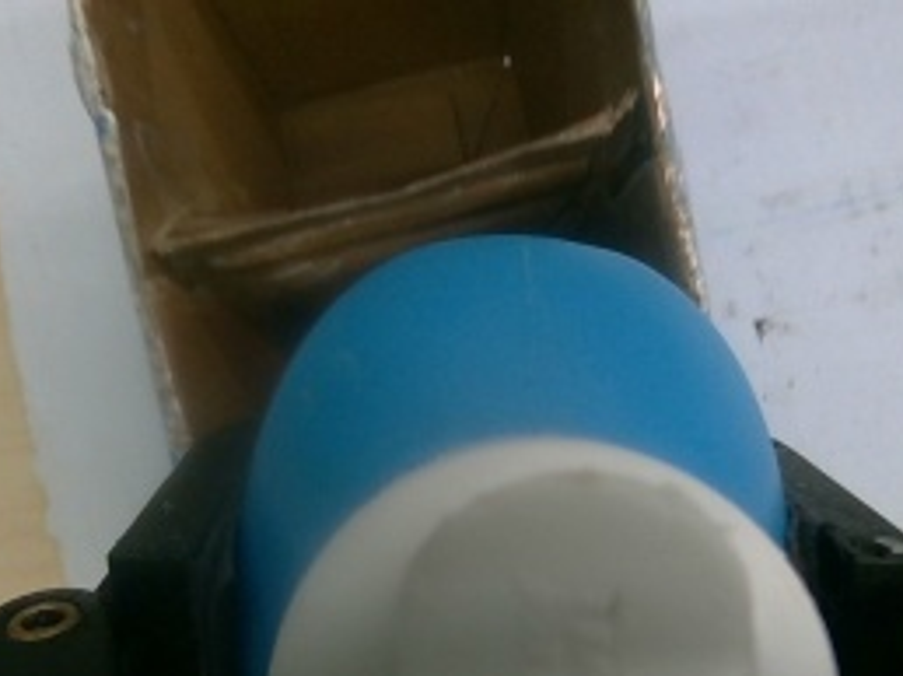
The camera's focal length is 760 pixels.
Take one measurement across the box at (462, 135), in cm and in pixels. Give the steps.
Physical size ≈ 10.5 cm
Edge pixels: (124, 223), (656, 85)
Size in pixels = √((656 - 124)² + (223 - 85)²) = 550 px
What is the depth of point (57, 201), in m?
0.332
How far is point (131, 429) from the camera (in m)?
0.329
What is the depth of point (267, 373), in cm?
20.6
